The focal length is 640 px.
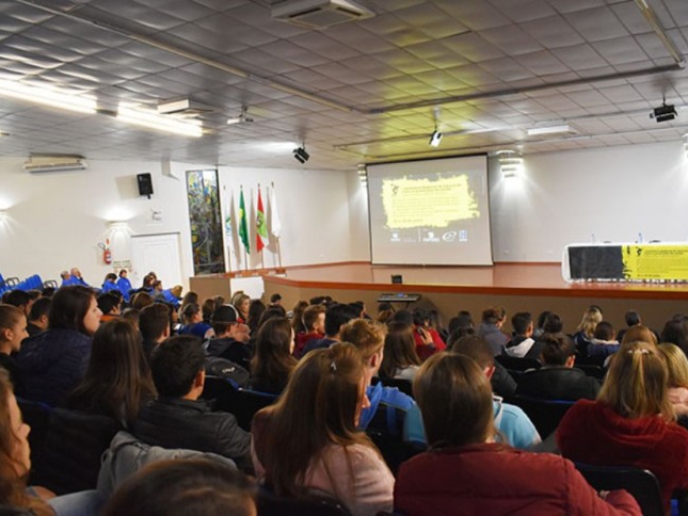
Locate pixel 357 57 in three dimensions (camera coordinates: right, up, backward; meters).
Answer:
(0.15, 2.18, -6.94)

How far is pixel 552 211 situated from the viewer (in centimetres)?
1649

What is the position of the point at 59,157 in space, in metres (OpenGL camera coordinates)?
(-5.70, 2.02, -12.95)

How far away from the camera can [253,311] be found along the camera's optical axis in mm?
6887

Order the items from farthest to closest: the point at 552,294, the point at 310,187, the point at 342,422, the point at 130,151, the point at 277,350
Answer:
the point at 310,187 > the point at 130,151 > the point at 552,294 > the point at 277,350 > the point at 342,422

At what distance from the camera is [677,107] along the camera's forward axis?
10536 mm

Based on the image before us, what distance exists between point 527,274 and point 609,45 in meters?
7.63

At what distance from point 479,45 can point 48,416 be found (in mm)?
5496

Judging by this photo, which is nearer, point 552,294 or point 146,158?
point 552,294

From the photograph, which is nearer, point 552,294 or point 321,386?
point 321,386

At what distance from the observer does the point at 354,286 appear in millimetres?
12826

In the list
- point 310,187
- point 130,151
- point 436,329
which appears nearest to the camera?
point 436,329

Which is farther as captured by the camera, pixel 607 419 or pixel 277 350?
pixel 277 350

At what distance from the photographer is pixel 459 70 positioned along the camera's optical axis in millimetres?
7693

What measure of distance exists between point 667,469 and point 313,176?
1699 centimetres

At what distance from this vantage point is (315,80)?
7.93 meters

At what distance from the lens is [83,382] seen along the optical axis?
2.75 meters

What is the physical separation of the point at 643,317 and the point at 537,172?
7.68m

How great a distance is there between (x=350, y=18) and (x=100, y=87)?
3.91 meters

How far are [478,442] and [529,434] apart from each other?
94 cm

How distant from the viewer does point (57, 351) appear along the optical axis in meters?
3.44

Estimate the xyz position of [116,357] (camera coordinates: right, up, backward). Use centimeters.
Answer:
(-96, -42, -273)

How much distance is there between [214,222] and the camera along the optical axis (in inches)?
641
